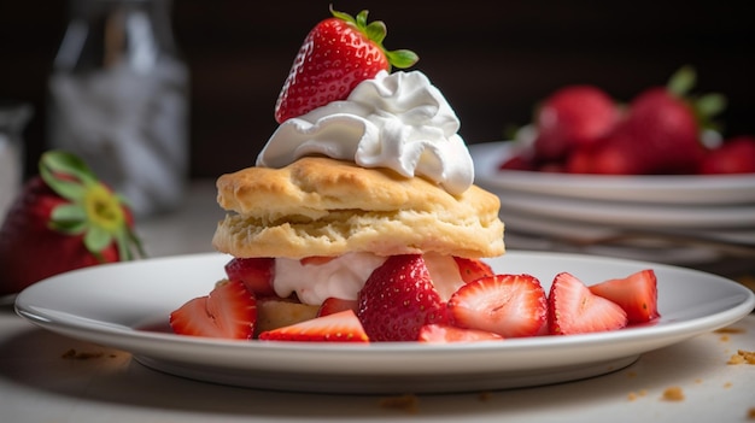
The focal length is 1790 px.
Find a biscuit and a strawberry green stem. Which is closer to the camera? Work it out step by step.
Biscuit: pixel (350, 212), depth ≈ 46.7 cm
Strawberry green stem: pixel (88, 206), depth ≈ 60.4 cm
Depths: 46.7 < 60.4
Closer to the camera: biscuit
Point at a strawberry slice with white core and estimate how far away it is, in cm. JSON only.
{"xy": [322, 329], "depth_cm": 43.2}
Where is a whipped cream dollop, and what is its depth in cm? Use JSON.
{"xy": [382, 131], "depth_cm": 48.1}
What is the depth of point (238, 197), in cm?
46.8
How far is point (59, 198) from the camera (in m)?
0.601
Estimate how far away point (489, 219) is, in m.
0.492
